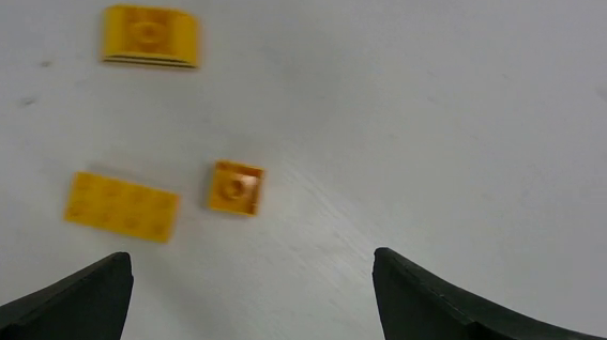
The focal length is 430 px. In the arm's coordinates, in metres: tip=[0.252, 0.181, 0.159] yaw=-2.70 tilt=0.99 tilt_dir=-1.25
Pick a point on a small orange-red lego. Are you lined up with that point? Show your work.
Small orange-red lego: pixel (237, 183)
Spot straight below the gripper: (223, 256)
Gap right in the picture ~ 0.007 m
Gap up in the picture ~ 0.046 m
Picture right, in the arm's axes = (cos(yaw), sin(yaw)) = (cos(-2.70), sin(-2.70)) = (-0.904, -0.427)
Picture up, in the arm's axes = (-sin(yaw), cos(yaw)) = (0.427, -0.904)
Move = gap right * picture right + gap up * picture up = 0.007 * (-0.904, -0.427) + 0.046 * (0.427, -0.904) = (0.013, -0.045) m
Goal = tip + move = (0.252, 0.181) + (0.013, -0.045) = (0.265, 0.136) m
Length of the move = sqrt(0.013**2 + (-0.045)**2) = 0.047 m
Lined up (within 0.02 m)? 0.047 >= 0.02, so no
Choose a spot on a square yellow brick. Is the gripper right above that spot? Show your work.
Square yellow brick: pixel (155, 36)
Spot straight below the gripper: (223, 256)
Gap right in the picture ~ -0.044 m
Gap up in the picture ~ 0.138 m
Picture right, in the arm's axes = (cos(yaw), sin(yaw)) = (cos(-2.70), sin(-2.70)) = (-0.904, -0.427)
Picture up, in the arm's axes = (-sin(yaw), cos(yaw)) = (0.427, -0.904)
Move = gap right * picture right + gap up * picture up = -0.044 * (-0.904, -0.427) + 0.138 * (0.427, -0.904) = (0.099, -0.106) m
Goal = tip + move = (0.252, 0.181) + (0.099, -0.106) = (0.351, 0.075) m
Length of the move = sqrt(0.099**2 + (-0.106)**2) = 0.145 m
Lined up (within 0.02 m)? 0.145 >= 0.02, so no
